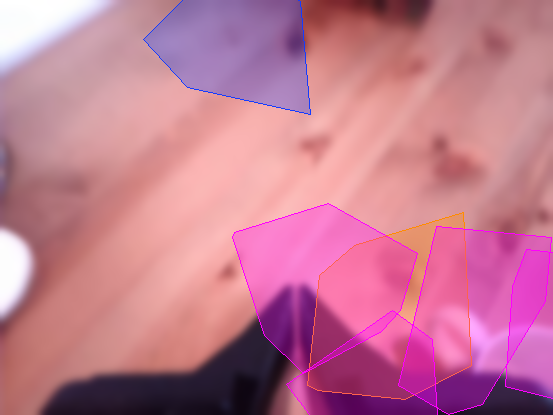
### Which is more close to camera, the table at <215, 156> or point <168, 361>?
point <168, 361>

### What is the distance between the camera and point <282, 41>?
about 17.4 in

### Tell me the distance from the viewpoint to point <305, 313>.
about 4.2 in

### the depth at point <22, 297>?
about 11.8 in

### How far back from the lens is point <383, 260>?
about 12.7 in

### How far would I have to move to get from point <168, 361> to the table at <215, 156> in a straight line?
about 7.2 in

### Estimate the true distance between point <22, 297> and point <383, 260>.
about 11.2 in

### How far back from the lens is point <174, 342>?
about 11.3 in

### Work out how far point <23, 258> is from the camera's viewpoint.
about 11.6 in

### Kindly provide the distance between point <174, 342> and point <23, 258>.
about 5.1 in

